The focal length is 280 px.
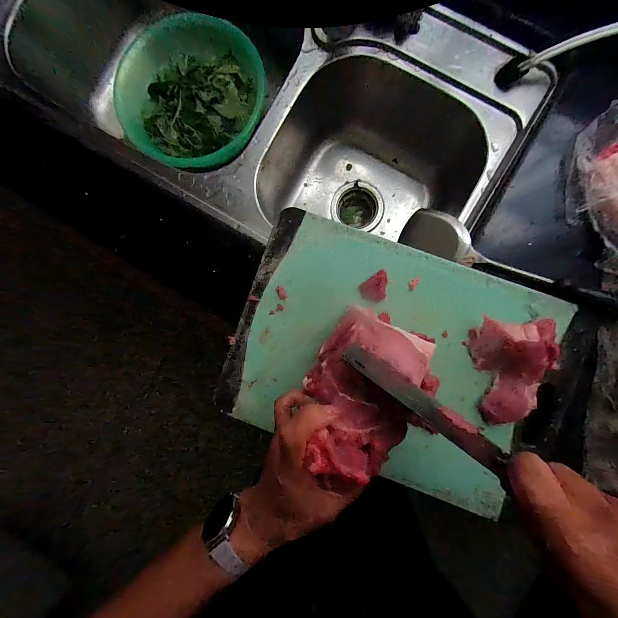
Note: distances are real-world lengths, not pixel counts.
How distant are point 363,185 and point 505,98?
0.254m

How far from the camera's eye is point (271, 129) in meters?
0.428

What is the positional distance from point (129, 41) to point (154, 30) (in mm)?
54

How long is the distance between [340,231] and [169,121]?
1.549 ft

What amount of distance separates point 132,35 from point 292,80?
401mm

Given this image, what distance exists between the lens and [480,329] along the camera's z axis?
350 mm

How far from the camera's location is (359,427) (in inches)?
9.22

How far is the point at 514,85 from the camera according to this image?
395mm

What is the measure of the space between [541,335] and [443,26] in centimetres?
45.0

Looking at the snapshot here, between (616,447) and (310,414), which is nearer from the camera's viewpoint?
(310,414)

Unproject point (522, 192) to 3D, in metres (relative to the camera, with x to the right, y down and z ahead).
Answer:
(0.289, -0.158, 0.376)

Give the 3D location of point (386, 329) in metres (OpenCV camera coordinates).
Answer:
(0.087, 0.023, 0.312)

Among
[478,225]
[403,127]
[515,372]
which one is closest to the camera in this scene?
[515,372]

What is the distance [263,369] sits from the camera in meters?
0.384

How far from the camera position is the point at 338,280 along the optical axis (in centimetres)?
38.7

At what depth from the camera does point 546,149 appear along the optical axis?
0.375m

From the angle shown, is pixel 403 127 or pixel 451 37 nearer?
pixel 451 37

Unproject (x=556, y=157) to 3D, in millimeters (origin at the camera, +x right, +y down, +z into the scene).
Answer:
(334, -204, 374)

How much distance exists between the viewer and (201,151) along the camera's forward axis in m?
0.566

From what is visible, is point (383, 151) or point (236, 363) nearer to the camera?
point (236, 363)

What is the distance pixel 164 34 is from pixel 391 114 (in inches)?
18.97

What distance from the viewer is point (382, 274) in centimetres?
36.0

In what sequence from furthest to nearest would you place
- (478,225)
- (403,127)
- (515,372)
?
(403,127), (478,225), (515,372)
